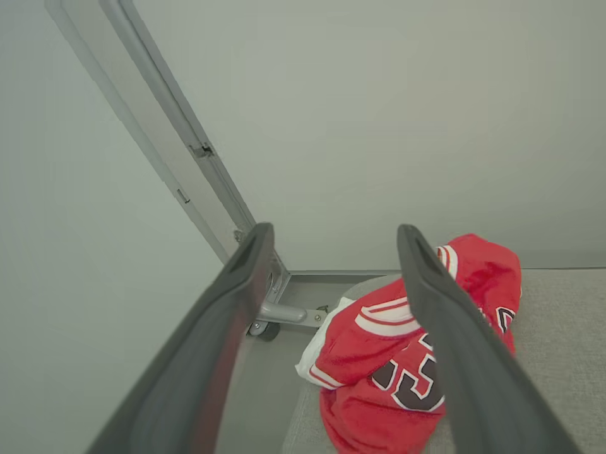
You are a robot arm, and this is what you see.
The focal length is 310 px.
What's the depth of the garment at [389, 365] in this frame? Measure in centimeters.
26.0

Tell me the distance between the garment at [389, 365] and point [315, 79]. Measure in centimeters.
45.7

Of point [581, 21] and point [348, 250], which sits deeper in the scene?
point [348, 250]

camera to point [315, 79] distance pls
Measure in centimeters.
52.1

Find the distance between point [567, 282] and the camera. Measure in centimeters.
31.2

Looking at this photo, what's the depth of point [18, 88]? Measure in centimeters.
41.2

